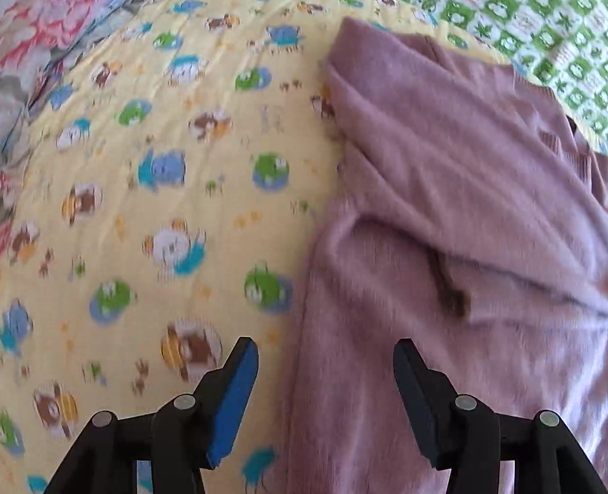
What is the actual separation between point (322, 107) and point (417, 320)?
159mm

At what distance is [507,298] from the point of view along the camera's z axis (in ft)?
0.527

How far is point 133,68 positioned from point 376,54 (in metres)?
0.193

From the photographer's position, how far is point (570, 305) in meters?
0.171

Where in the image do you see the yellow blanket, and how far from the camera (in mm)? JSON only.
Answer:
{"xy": [147, 193], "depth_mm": 165}

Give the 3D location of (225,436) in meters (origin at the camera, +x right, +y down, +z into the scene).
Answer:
(-0.024, 0.054, 0.072)

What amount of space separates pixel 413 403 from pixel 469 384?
0.095 metres

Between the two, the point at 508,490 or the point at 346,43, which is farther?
the point at 346,43

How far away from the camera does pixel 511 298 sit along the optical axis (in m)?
0.161

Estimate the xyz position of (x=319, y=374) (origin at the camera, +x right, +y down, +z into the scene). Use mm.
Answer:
(7, 58, 129)

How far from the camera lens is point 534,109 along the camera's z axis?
23.2cm

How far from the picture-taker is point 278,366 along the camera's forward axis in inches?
5.58

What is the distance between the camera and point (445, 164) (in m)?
0.174

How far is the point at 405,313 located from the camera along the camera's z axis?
0.147 meters

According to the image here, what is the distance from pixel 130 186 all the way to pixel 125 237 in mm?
35

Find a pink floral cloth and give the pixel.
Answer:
(16, 52)

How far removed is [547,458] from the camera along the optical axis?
41 mm

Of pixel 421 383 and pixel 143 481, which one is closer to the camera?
pixel 421 383

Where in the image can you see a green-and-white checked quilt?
[574,28]

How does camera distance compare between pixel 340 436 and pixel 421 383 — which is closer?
pixel 421 383
